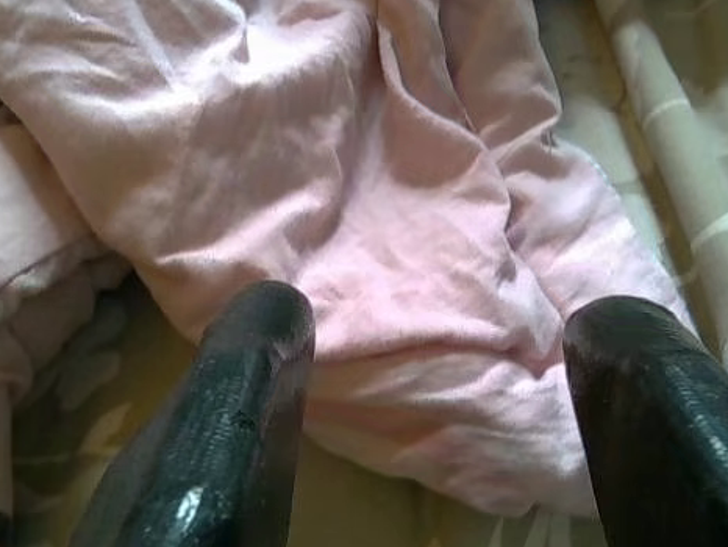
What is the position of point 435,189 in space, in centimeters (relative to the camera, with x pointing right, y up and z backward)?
(2.4, 2.8, -21.5)

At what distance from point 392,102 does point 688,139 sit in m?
0.123

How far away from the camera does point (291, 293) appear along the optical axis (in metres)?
0.107

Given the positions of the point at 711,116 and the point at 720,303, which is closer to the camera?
the point at 720,303

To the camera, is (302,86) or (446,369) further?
(302,86)

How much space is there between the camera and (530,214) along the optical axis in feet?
0.721

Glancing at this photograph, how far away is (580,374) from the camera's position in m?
0.097

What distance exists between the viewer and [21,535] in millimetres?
222

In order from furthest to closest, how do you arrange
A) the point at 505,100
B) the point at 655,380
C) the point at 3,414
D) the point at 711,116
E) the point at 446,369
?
the point at 711,116 > the point at 505,100 > the point at 3,414 > the point at 446,369 > the point at 655,380

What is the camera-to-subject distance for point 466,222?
208 millimetres

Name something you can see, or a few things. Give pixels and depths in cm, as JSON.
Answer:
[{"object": "blanket", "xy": [405, 177], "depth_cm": 21.8}]

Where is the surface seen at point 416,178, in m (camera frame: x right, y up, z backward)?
(0.018, 0.032, -0.217)

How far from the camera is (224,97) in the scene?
0.644 feet

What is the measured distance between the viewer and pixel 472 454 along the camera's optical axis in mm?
178

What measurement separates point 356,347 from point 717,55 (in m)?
0.226

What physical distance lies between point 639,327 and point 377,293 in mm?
111

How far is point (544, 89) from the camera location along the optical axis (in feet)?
0.789
